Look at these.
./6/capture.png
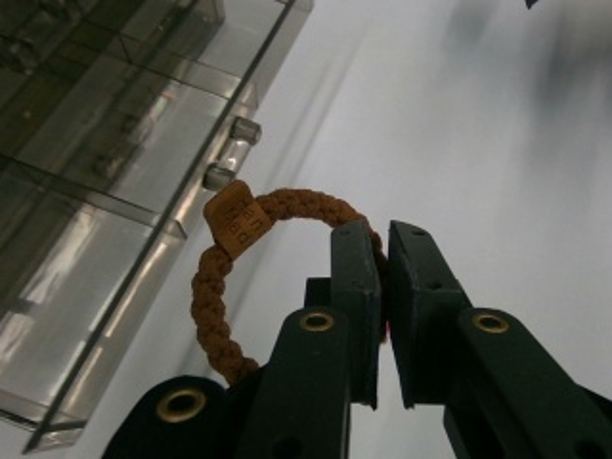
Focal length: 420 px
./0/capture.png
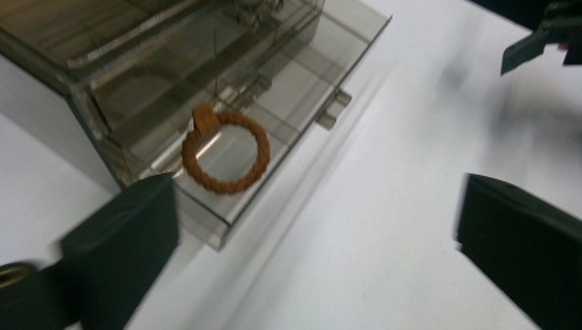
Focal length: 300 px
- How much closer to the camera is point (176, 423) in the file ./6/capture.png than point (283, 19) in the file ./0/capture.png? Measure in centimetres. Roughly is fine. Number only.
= 17
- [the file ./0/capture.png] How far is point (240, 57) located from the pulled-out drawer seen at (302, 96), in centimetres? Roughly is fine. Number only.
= 8
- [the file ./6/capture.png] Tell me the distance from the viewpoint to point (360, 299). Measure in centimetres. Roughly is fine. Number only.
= 8
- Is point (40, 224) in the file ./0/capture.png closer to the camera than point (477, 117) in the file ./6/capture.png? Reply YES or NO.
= YES.
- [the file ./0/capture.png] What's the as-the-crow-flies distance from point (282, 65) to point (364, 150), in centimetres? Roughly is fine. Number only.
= 11
